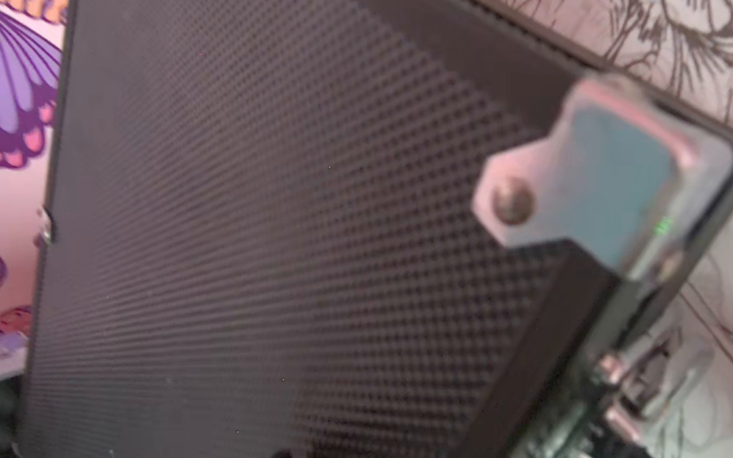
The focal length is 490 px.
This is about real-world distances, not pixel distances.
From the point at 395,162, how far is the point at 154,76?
0.299 ft

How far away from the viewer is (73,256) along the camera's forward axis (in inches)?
7.94

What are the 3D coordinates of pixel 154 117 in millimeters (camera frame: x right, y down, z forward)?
(-55, -28, 144)

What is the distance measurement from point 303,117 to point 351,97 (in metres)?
0.01

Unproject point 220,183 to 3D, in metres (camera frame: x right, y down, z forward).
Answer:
(-0.032, -0.010, 0.121)

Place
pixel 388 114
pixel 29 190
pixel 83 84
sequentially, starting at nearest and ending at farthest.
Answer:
1. pixel 388 114
2. pixel 83 84
3. pixel 29 190

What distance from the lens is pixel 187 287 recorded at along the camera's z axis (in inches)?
5.43

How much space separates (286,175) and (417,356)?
0.142 feet

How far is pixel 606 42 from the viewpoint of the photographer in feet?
0.35

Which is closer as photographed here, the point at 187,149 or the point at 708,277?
the point at 708,277

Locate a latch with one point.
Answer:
[643, 384]

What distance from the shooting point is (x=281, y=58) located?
0.324 feet

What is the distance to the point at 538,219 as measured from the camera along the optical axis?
0.06 meters

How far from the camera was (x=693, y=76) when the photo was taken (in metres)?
0.09

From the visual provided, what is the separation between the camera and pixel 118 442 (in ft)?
0.60

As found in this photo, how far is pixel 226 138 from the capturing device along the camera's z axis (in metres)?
0.12

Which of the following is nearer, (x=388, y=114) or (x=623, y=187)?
(x=623, y=187)

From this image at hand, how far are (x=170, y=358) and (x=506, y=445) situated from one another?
0.353 feet
